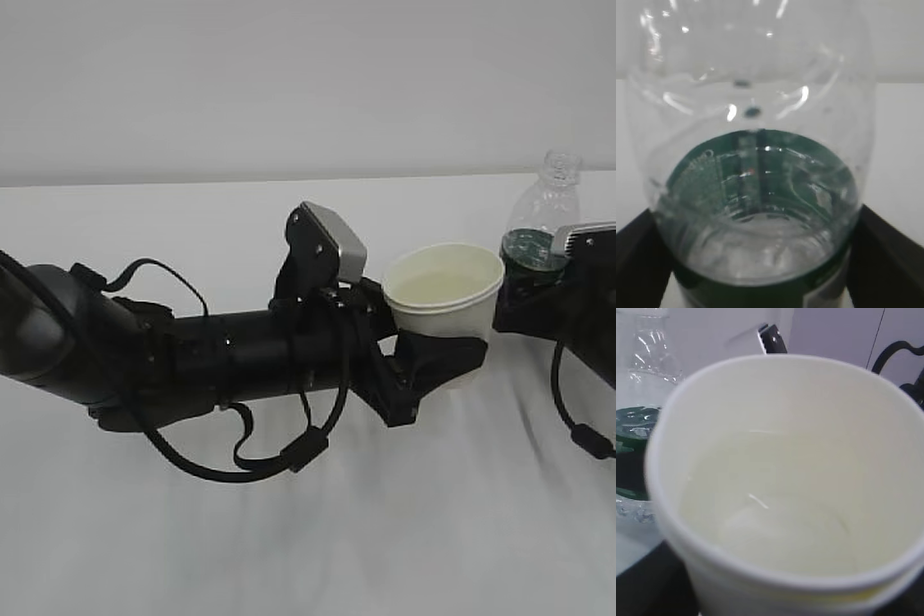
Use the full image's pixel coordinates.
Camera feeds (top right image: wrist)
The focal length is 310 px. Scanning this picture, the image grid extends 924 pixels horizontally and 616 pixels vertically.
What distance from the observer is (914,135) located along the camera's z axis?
0.840ft

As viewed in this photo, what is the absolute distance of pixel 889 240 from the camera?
87mm

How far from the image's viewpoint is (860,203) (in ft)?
0.64

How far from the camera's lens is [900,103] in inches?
11.80

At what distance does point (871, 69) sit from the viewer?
0.34 m

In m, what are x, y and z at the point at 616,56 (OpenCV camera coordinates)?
(-0.187, -0.120, 0.376)

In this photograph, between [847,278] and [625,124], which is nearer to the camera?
[847,278]

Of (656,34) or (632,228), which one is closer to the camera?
(632,228)

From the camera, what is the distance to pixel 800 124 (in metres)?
0.28

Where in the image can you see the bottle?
[755, 160]

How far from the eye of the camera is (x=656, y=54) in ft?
1.20

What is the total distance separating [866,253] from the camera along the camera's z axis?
0.307ft

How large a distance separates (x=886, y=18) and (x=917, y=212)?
0.20 m

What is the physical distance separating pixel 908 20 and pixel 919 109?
0.298ft

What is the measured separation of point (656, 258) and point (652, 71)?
0.32 m

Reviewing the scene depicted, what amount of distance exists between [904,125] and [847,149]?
6.0cm

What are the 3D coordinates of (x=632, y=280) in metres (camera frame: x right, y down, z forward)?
(-0.035, 0.032, 0.081)
